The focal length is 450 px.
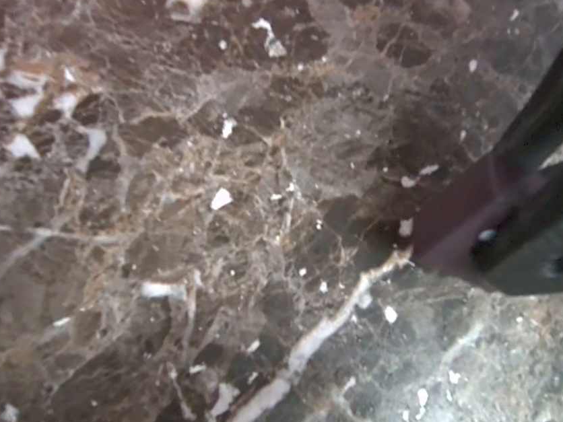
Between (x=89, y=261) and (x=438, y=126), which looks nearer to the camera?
(x=89, y=261)

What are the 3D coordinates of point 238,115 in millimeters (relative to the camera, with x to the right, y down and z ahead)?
(-12, -26, 135)

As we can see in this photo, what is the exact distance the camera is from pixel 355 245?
135mm

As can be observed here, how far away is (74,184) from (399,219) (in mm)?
93

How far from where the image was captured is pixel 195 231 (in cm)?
12.5

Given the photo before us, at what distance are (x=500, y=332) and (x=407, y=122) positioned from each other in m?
0.070

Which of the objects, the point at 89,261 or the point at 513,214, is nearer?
the point at 513,214

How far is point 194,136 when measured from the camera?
0.131m

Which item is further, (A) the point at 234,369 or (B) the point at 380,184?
(B) the point at 380,184

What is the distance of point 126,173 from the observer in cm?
12.4

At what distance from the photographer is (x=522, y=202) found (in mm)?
92

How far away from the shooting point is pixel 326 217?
0.441 feet

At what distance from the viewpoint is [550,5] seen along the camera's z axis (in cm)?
17.3

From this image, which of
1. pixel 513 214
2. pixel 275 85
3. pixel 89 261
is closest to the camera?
pixel 513 214

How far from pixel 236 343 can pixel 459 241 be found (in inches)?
2.46

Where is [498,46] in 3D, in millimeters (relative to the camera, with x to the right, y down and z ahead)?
(78, -55, 163)

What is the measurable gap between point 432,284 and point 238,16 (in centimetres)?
9.6

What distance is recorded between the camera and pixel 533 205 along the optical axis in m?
0.088

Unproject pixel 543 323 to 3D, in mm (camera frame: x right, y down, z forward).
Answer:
(87, 35, 143)

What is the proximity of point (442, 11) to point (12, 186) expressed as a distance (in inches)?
5.66

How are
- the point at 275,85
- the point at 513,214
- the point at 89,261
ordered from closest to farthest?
1. the point at 513,214
2. the point at 89,261
3. the point at 275,85

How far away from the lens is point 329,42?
14.8 cm
